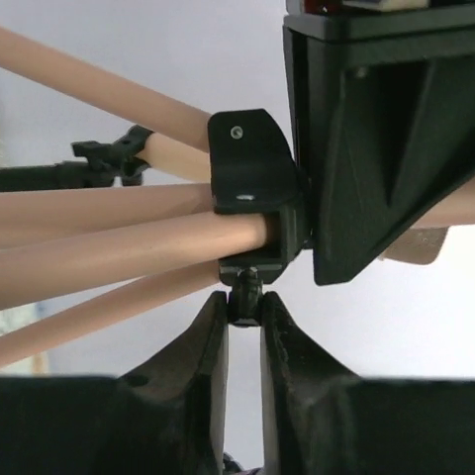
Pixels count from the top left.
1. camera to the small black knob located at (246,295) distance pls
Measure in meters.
About 0.128 m
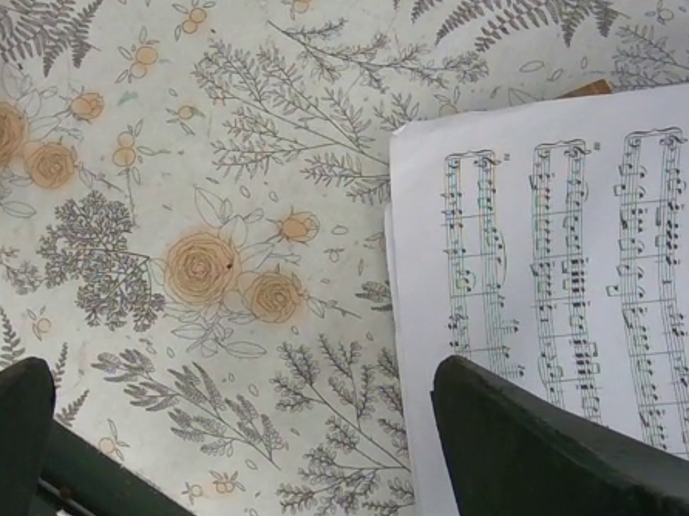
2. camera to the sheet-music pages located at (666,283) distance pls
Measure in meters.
About 0.317 m
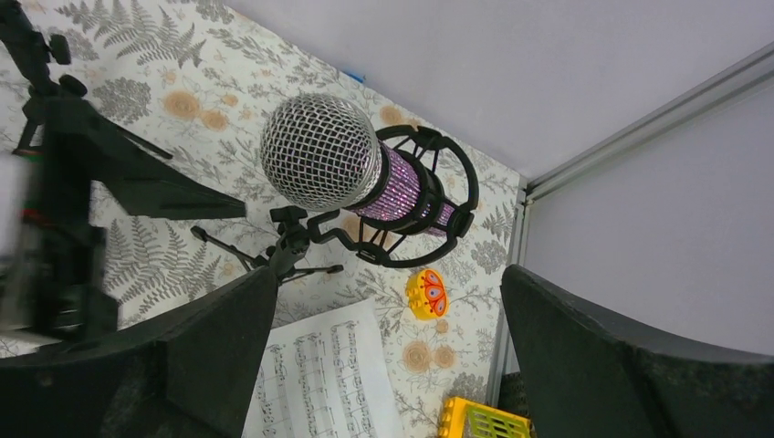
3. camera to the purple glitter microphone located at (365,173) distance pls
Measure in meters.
About 0.168 m
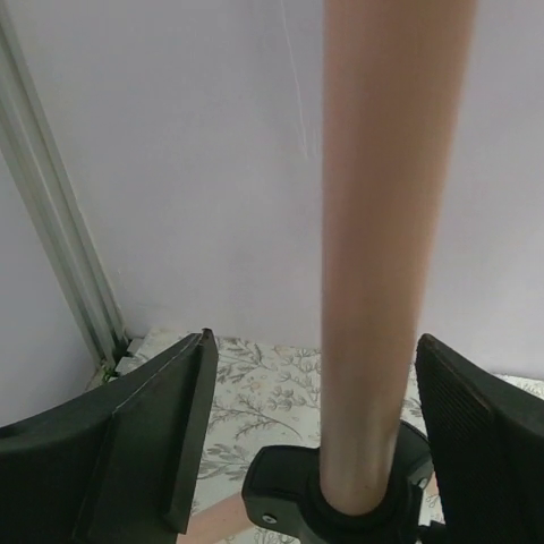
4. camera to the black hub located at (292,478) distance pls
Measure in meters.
About 0.145 m
